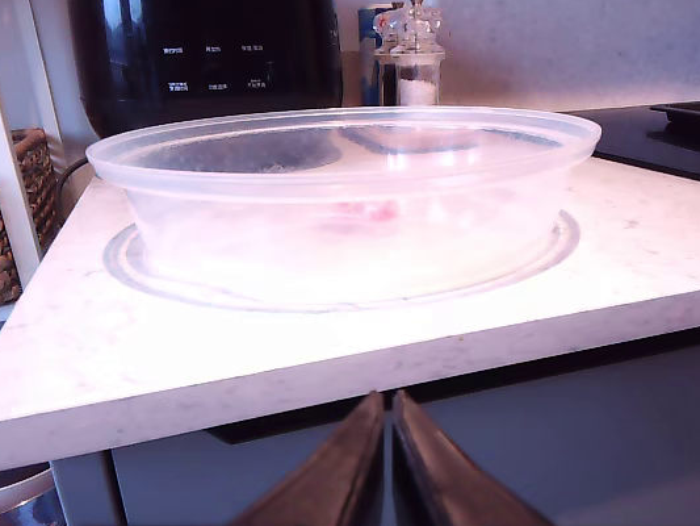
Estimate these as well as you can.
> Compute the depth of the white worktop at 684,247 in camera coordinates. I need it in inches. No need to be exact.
Its depth is about 13 in.
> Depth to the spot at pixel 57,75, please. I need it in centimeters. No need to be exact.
That's 75 cm.
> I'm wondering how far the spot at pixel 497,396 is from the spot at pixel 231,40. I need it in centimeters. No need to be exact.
I'd say 39 cm.
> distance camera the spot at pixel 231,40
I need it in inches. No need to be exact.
Estimated at 20 in.
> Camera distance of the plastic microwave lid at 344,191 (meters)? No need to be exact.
That's 0.23 m.
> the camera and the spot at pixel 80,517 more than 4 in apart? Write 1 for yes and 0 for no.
1
